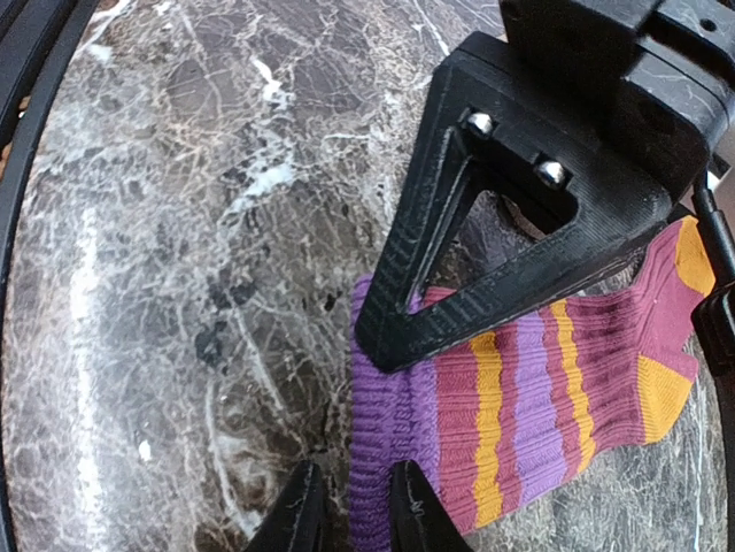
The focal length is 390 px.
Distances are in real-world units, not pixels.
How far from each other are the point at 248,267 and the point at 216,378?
3.3cm

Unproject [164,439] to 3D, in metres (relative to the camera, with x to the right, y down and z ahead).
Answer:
(-0.049, 0.041, 0.086)

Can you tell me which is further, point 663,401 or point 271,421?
point 663,401

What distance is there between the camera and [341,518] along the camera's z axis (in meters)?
0.10

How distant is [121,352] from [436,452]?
0.09 m

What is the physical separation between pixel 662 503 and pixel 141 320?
0.857 ft

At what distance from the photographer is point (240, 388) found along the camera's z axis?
0.10 m

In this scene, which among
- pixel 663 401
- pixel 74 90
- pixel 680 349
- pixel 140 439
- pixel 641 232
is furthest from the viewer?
pixel 680 349

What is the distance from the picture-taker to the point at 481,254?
0.491 feet

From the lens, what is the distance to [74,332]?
0.09 m

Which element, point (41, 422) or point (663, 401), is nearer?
point (41, 422)

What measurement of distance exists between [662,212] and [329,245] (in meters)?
0.09

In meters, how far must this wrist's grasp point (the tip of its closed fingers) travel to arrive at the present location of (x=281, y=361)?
0.04

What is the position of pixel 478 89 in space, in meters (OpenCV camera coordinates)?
(0.029, -0.045, 0.085)

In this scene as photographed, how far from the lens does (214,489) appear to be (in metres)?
0.09

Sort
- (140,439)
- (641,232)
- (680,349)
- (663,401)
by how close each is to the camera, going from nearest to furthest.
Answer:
(641,232), (140,439), (663,401), (680,349)

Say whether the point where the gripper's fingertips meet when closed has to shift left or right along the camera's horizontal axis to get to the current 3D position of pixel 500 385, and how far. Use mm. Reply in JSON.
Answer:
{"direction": "right", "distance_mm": 48}

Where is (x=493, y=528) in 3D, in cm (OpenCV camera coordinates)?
(4.7, 8.6, 11.0)

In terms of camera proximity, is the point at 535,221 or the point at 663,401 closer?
the point at 535,221

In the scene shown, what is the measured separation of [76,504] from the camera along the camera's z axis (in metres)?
0.07

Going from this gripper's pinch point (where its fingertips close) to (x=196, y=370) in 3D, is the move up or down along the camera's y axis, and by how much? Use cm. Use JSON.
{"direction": "up", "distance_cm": 2.7}

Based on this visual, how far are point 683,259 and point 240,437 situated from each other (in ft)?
1.00

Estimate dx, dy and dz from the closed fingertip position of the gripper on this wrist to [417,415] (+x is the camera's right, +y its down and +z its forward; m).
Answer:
(0.017, -0.013, 0.013)

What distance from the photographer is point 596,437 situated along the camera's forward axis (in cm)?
13.2

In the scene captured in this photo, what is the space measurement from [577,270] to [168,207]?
0.11 metres

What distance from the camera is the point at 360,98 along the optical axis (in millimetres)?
156

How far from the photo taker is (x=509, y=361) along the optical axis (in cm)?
12.7
